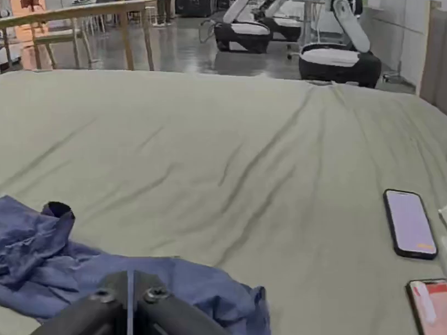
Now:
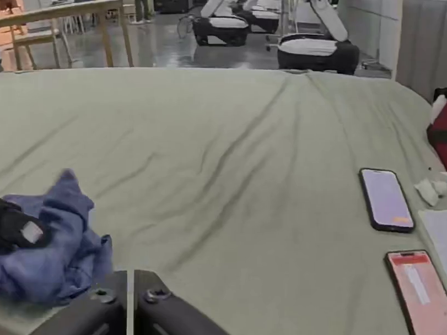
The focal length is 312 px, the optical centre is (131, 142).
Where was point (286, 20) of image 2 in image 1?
[308, 29]
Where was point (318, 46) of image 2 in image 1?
[340, 57]
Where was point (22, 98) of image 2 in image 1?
[40, 98]
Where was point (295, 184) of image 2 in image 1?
[319, 202]
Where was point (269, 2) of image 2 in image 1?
[292, 10]
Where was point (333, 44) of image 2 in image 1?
[355, 55]
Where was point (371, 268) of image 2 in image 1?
[392, 296]
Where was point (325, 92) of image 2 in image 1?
[349, 106]
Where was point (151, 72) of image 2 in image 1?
[170, 77]
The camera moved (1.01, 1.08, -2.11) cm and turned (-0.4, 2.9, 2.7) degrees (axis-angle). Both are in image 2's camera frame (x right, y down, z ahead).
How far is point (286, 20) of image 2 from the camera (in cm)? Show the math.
In image 1: (308, 29)
Lens distortion: too large to triangulate
Estimated depth ≈ 406.1 cm
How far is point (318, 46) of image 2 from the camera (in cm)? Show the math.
In image 1: (340, 57)
Lens distortion: too large to triangulate
Estimated depth ≈ 214.8 cm
